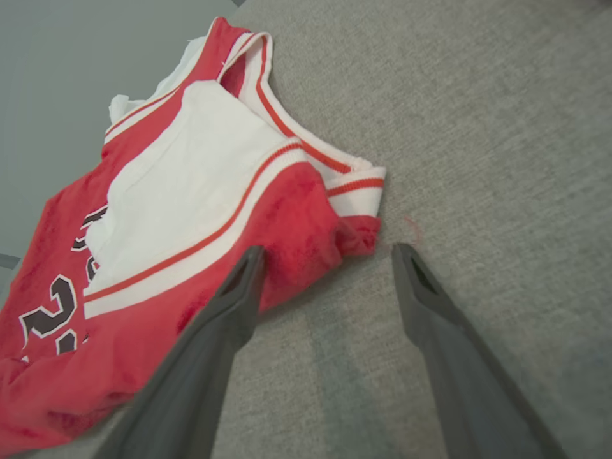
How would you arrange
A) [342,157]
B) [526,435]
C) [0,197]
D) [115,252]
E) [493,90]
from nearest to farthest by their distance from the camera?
[526,435] < [493,90] < [342,157] < [115,252] < [0,197]

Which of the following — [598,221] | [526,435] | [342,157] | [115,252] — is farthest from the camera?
[115,252]

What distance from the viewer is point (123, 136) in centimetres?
26.4

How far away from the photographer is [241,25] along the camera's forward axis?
243 millimetres

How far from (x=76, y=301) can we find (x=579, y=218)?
0.882ft

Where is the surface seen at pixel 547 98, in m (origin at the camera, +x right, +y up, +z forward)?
(0.071, 0.039, 0.088)

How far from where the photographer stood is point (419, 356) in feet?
0.29

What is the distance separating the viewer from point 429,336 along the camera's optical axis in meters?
0.07

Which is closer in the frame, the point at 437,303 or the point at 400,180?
the point at 437,303

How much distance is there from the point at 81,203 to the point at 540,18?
31.3cm

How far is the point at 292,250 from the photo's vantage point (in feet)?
0.34

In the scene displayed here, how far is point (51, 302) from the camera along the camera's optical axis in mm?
231

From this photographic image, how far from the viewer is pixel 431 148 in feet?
0.35

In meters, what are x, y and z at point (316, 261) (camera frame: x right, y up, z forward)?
(0.004, -0.010, 0.099)

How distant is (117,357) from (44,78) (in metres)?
0.68

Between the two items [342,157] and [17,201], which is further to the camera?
[17,201]

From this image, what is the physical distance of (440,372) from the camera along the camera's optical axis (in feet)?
0.22

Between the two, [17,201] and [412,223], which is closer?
[412,223]

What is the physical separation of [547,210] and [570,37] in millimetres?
56

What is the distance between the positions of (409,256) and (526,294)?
0.103 feet

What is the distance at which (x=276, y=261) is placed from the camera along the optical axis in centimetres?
10.6

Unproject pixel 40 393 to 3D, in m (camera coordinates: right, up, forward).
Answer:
(-0.137, -0.085, 0.161)

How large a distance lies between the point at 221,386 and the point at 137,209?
137mm
